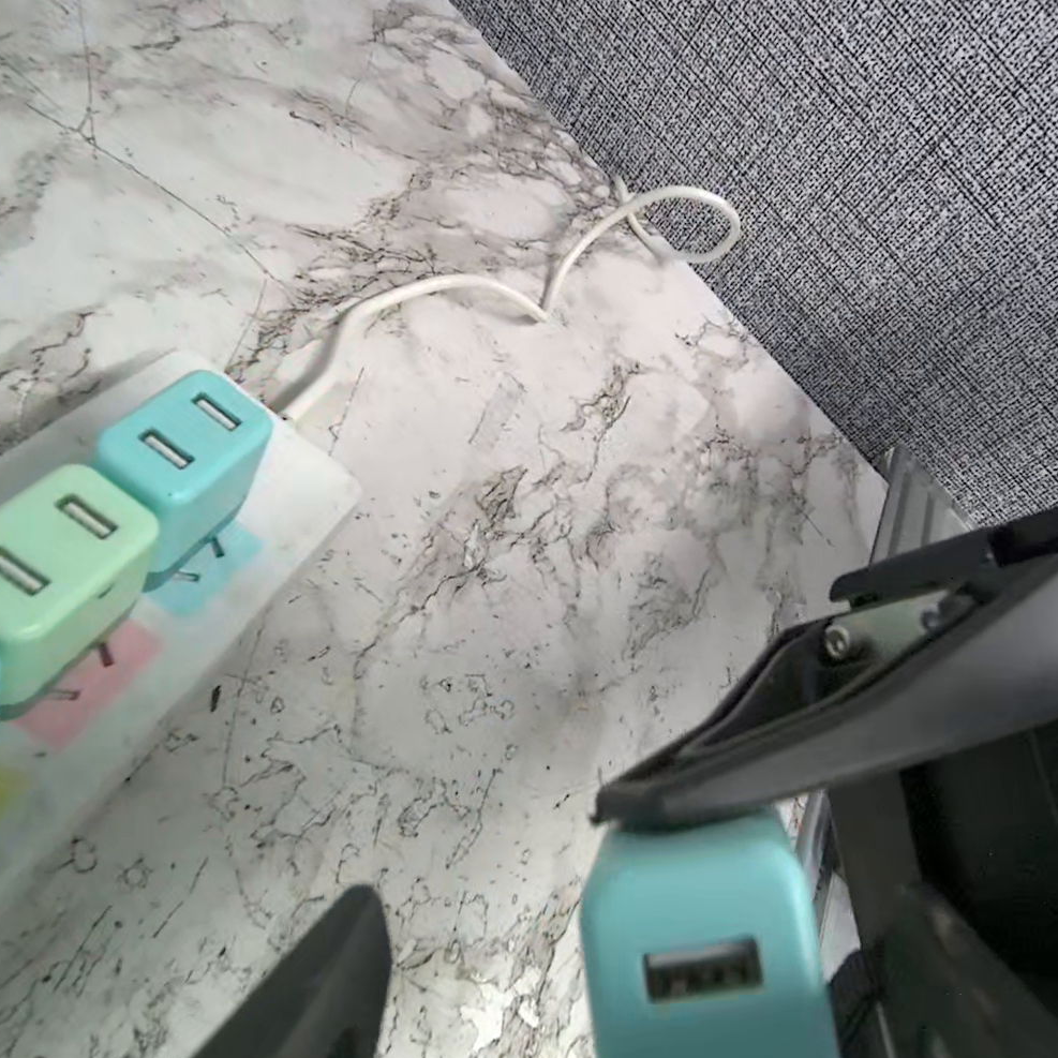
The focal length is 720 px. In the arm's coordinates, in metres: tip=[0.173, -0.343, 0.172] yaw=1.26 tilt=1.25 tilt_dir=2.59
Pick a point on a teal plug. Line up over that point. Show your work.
Teal plug: at (698, 906)
Going straight down, the gripper lands at: (625, 915)
Gap right in the picture ≈ -0.001 m
Gap up in the picture ≈ -0.003 m
Picture right, in the arm's axes = (cos(yaw), sin(yaw)) = (cos(1.26), sin(1.26)) = (0.306, 0.952)
Picture up, in the arm's axes = (-sin(yaw), cos(yaw)) = (-0.952, 0.306)
Move = gap right × picture right + gap up × picture up = -0.001 × (0.306, 0.952) + (-0.003) × (-0.952, 0.306) = (0.003, -0.002) m
Goal = tip + move = (0.173, -0.343) + (0.003, -0.002) = (0.176, -0.345) m
Distance to move = √(0.003² + (-0.002)²) = 0.004 m
Lined up already (within 0.02 m)? 0.004 < 0.02, so yes
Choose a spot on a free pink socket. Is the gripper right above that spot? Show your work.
Free pink socket: at (83, 691)
Going straight down, the gripper lands at: (625, 915)
Gap right in the picture ≈ -0.075 m
Gap up in the picture ≈ 0.061 m
Picture right, in the arm's axes = (cos(yaw), sin(yaw)) = (cos(1.26), sin(1.26)) = (0.306, 0.952)
Picture up, in the arm's axes = (-sin(yaw), cos(yaw)) = (-0.952, 0.306)
Move = gap right × picture right + gap up × picture up = -0.075 × (0.306, 0.952) + 0.061 × (-0.952, 0.306) = (-0.081, -0.053) m
Goal = tip + move = (0.173, -0.343) + (-0.081, -0.053) = (0.092, -0.396) m
Distance to move = √((-0.081)² + (-0.053)²) = 0.097 m
Lined up (within 0.02 m)? 0.097 ≥ 0.02, so no
